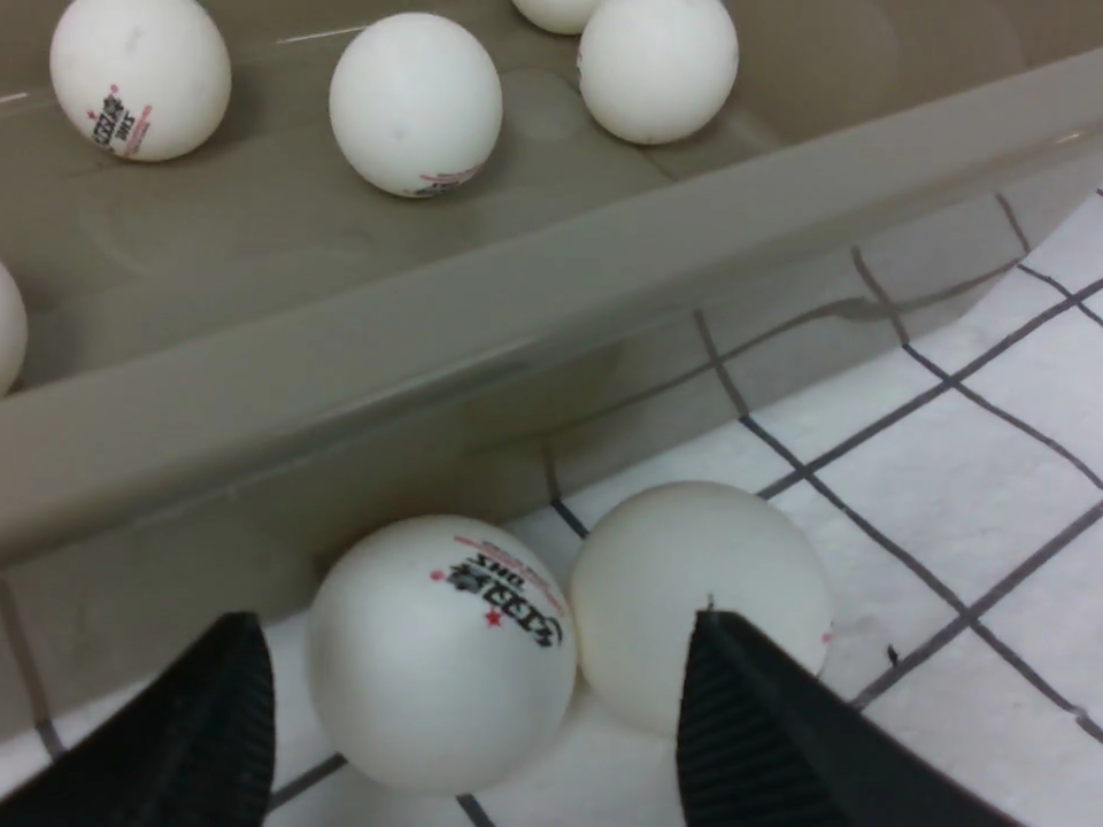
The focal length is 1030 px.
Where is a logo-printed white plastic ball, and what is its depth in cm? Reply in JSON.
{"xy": [139, 55], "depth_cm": 22.9}
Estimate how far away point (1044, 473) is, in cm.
21.7
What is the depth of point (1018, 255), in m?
0.215
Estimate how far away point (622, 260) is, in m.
0.106
